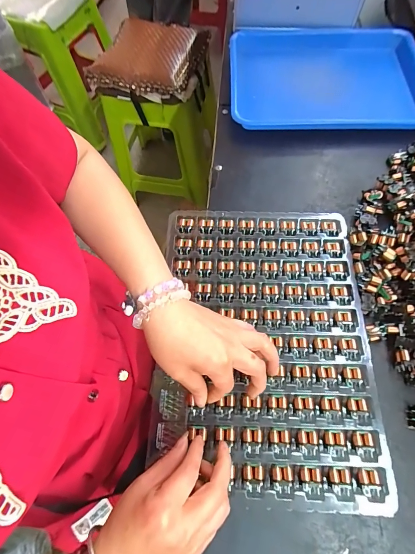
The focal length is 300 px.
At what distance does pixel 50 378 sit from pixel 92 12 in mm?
1590

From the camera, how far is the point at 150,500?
0.237m

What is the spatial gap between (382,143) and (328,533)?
0.539m

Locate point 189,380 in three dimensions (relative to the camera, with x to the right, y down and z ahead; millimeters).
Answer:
(-17, 97, 281)

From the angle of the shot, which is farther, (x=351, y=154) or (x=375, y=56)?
(x=375, y=56)

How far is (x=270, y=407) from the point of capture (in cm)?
31.9

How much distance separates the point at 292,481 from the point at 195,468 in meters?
0.102

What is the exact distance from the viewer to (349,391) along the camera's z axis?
322mm

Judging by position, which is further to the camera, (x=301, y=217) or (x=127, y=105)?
(x=127, y=105)

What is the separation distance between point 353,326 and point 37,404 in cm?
32.3

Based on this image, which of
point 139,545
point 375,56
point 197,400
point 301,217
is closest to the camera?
point 139,545

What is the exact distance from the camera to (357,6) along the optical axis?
54.8cm

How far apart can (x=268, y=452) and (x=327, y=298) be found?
0.184 metres

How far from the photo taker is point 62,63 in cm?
118.3

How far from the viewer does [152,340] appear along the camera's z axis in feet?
0.867

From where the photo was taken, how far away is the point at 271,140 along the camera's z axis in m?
0.506

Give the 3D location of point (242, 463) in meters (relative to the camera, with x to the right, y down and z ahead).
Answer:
(0.035, 0.185, 0.296)

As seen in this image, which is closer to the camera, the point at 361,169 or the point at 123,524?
the point at 123,524

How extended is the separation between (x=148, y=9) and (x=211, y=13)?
0.788 m

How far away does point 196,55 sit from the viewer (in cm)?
92.5

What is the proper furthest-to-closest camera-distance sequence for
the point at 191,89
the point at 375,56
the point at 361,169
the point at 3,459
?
the point at 191,89, the point at 375,56, the point at 361,169, the point at 3,459

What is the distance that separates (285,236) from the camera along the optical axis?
0.403 meters

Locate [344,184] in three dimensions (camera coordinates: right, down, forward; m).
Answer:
(0.206, -0.138, 0.450)
